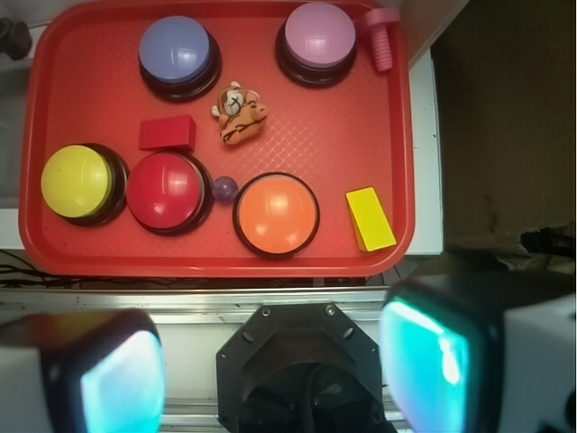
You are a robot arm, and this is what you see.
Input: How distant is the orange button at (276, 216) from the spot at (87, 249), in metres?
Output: 0.196m
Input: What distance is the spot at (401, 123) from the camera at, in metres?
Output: 0.299m
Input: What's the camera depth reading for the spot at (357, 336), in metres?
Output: 0.261m
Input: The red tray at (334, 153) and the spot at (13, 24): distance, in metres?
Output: 0.391m
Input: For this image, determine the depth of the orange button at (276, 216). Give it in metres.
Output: 0.269m
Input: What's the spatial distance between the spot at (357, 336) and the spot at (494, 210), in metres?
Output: 0.209m
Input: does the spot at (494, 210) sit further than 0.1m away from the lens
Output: yes
